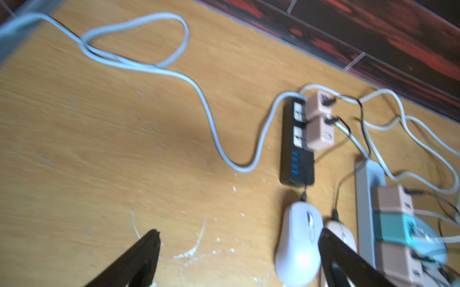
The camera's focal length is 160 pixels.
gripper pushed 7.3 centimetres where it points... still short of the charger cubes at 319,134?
Yep.
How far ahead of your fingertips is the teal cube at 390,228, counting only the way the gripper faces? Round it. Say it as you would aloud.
Eleven centimetres.
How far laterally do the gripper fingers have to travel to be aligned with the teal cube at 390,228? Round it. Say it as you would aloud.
Right: twenty-four centimetres.
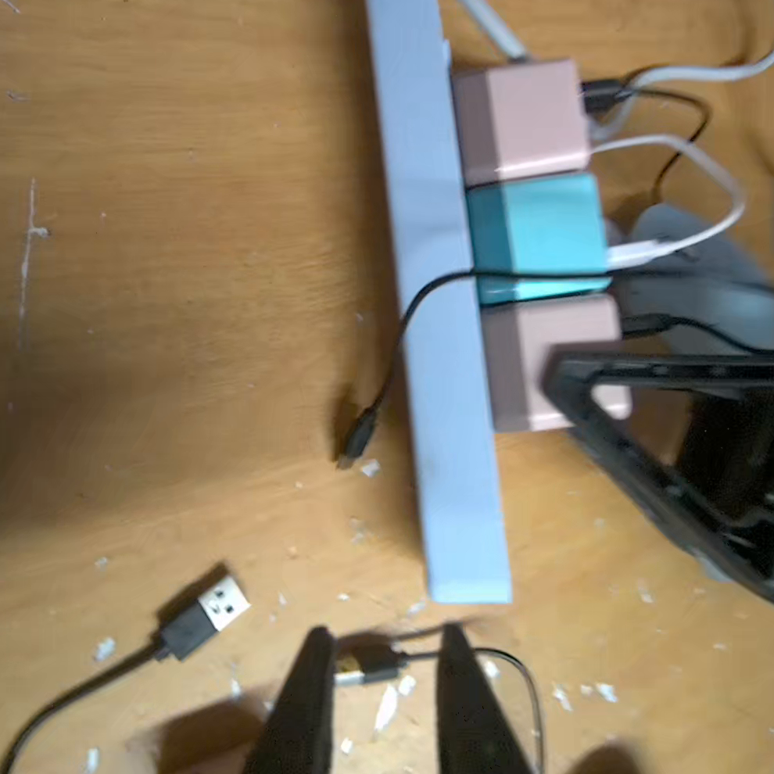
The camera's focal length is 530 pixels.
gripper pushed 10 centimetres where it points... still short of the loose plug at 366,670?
Nope.
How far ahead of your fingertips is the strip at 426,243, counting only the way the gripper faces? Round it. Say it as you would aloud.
Twelve centimetres.
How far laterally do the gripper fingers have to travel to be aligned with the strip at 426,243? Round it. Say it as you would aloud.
Right: two centimetres.
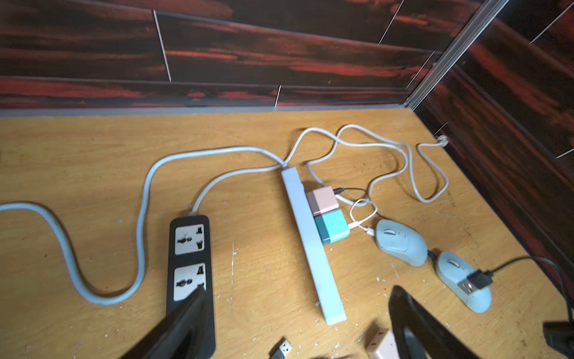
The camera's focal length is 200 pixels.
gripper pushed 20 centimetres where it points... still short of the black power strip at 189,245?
Nope.
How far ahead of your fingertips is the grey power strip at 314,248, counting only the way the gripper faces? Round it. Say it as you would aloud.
Fifteen centimetres.
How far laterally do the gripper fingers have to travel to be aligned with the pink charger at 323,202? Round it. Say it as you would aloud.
Right: five centimetres.
